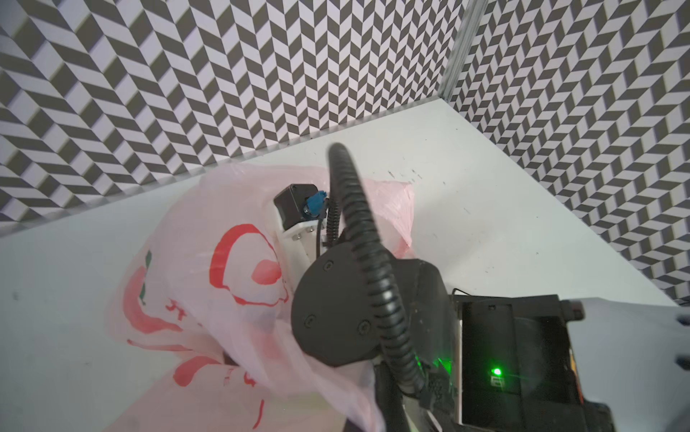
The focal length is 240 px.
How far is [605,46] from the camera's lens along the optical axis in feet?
1.444

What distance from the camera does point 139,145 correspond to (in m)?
0.391

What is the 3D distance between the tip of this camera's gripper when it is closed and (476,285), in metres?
0.373

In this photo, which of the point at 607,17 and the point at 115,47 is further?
the point at 607,17

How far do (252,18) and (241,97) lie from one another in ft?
0.373

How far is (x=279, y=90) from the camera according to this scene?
460mm

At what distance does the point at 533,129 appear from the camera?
0.591 m

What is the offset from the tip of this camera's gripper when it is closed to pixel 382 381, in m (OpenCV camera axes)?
(0.009, -0.003, -0.016)

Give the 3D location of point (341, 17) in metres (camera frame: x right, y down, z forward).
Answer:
(-0.027, -0.349, 0.437)

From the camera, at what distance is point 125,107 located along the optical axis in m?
0.350

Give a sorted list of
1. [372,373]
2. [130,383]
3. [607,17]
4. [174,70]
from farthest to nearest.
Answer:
[607,17], [174,70], [130,383], [372,373]

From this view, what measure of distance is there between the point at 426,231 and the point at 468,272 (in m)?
0.095

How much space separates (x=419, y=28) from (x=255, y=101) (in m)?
0.401

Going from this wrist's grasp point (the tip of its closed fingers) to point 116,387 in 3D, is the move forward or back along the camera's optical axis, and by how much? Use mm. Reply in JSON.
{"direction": "forward", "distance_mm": 175}

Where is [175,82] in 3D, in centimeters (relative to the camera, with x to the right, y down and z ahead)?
(-27.5, -19.9, 36.4)

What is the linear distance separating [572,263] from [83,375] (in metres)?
0.747

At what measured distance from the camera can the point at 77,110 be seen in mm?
325

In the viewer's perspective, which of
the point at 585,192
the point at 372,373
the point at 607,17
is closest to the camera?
the point at 372,373

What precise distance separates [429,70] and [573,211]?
492 mm

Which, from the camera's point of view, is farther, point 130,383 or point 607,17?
point 607,17

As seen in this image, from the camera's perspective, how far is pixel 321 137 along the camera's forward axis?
548 mm

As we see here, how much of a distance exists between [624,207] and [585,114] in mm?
198

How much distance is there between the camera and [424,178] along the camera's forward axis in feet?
1.719

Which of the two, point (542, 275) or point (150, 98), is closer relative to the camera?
point (150, 98)

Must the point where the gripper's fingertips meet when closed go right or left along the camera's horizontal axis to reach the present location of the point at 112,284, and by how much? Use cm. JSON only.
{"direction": "left", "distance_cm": 33.2}

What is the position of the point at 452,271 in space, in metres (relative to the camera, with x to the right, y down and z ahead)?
(0.162, 0.076, 0.412)

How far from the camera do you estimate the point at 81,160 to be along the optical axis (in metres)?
0.363
